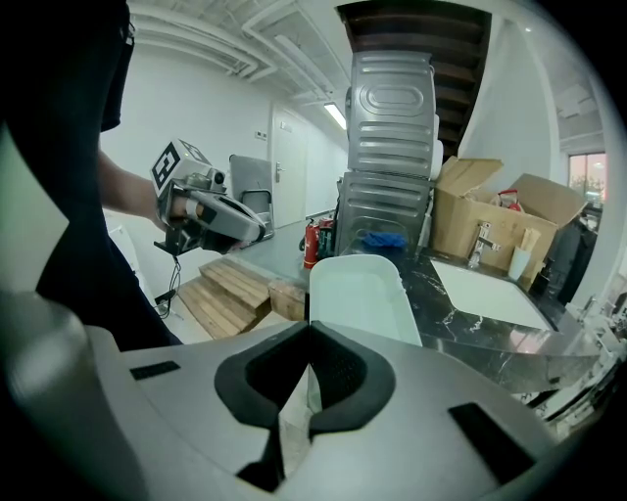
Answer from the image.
Q1. Guess how far the point at x=264, y=305 is from the lens. Give it in inches. Reply in plain English.
A1. It's about 45.1 in away.

Q2. What's the camera's distance to the point at x=354, y=115 in inches? Reply in plain English.
A2. Roughly 26.8 in from the viewpoint.

Q3. Seen from the camera, which is farther off, the point at x=321, y=225 or the point at x=220, y=311? Reply in plain English.
A3. The point at x=321, y=225.

Q4. Taking depth into account, what's the distance between the point at x=368, y=249 and the point at x=225, y=125 in inches? Reply in plain English.
A4. It's about 81.8 in.

Q5. how far apart the point at x=264, y=305 and the point at x=220, y=311
Give it in inches. Reply in plain English.
A5. Looks like 15.0 in.

Q6. Along the viewing direction, how far away is the point at x=368, y=249 in inches? Reply in plain English.
A6. Depth: 19.0 in.

Q7. What is the distance between the camera and the point at x=225, y=125 in inches? Reply in plain English.
A7. It's roughly 51.3 in from the lens.

